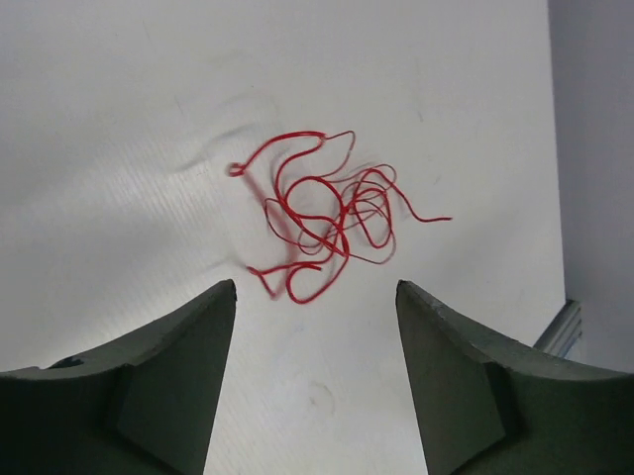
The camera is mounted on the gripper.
what's the real distance point 66,310 to point 348,265
A) 348mm
B) 204mm
Answer:
B)
Point 597,113 is how far from the camera?
A) 320mm
B) 550mm
C) 108mm
D) 186mm
Answer:
B)
Does point 77,273 fall at a range of less than 100mm from the camera?
A) No
B) Yes
Answer:
A)
Determine whether point 66,310 is positioned at a distance of less than 400mm from the camera.
A) No
B) Yes
Answer:
B)
Compared to point 477,393, how much farther from the lens is point 408,247?
A) 306mm
B) 161mm
Answer:
A)
What is the depth value of point 348,265?
A) 332mm
B) 627mm
Answer:
A)
What distance separates point 337,93 from the camera?
A) 206mm
B) 298mm
Answer:
B)
how far between point 337,93 and point 597,113
A) 466mm
B) 217mm
Answer:
A)
